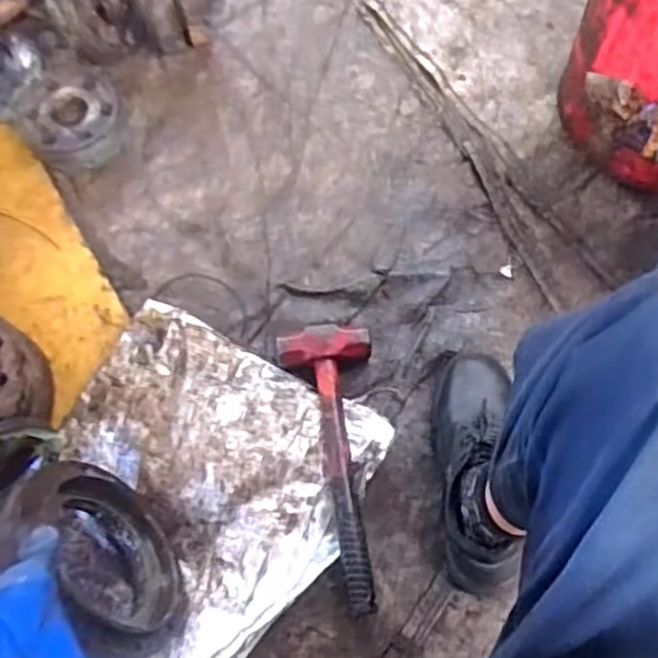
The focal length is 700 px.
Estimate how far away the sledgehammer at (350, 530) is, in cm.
77.7
